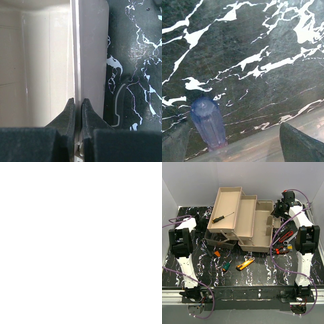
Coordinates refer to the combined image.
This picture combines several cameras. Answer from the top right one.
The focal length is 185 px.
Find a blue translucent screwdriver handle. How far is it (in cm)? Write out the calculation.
Pixel: (207, 121)
Endpoints: (196, 128), (222, 117)
Apparent size = √((222 - 196)² + (128 - 117)²) = 28 px
Physical size ≈ 2.1 cm
Depth = focal length × physical size / apparent size = 185 × 2.1 / 28 = 13.9 cm
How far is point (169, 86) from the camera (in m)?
0.11
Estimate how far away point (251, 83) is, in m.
0.14
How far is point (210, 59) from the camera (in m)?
0.10
